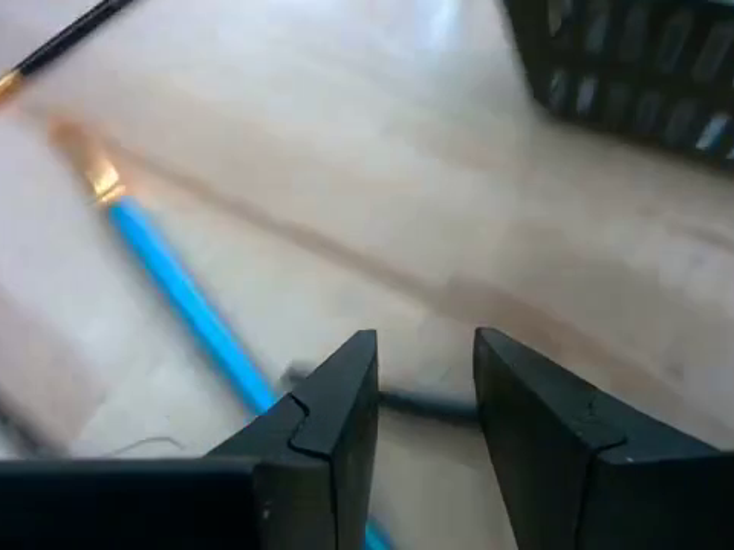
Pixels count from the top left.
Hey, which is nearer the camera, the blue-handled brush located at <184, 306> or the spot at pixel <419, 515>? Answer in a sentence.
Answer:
Checking the blue-handled brush located at <184, 306> against the spot at pixel <419, 515>, the one with less depth is the spot at pixel <419, 515>.
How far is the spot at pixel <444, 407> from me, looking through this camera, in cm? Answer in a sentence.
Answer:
The spot at pixel <444, 407> sits 11.4cm from the camera.
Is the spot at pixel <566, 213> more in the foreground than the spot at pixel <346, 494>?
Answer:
No.
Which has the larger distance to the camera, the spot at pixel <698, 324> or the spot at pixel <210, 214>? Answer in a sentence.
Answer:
Given the spot at pixel <698, 324> and the spot at pixel <210, 214>, the farther one from the lens is the spot at pixel <210, 214>.
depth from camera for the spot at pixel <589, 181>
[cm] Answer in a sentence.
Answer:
The spot at pixel <589, 181> is at a depth of 12.8cm.
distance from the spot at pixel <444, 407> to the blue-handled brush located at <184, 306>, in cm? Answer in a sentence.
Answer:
Measured in 3D, the distance from the spot at pixel <444, 407> to the blue-handled brush located at <184, 306> is 7.6cm.
